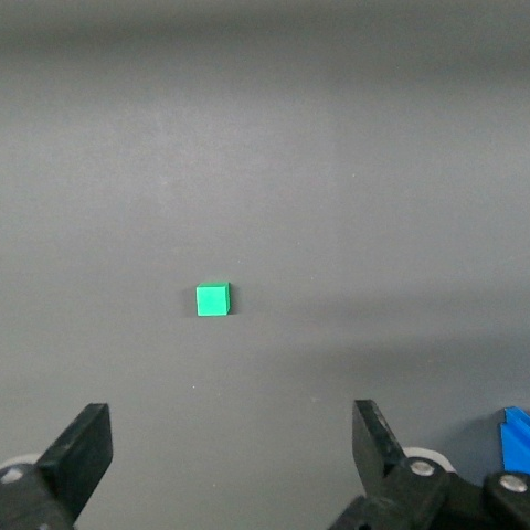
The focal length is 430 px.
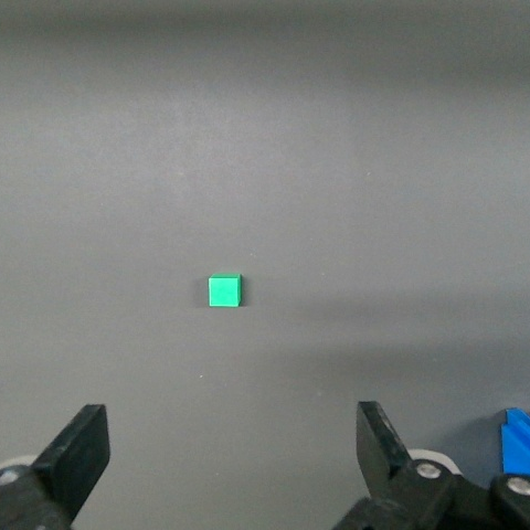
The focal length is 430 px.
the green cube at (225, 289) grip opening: 4.3 cm
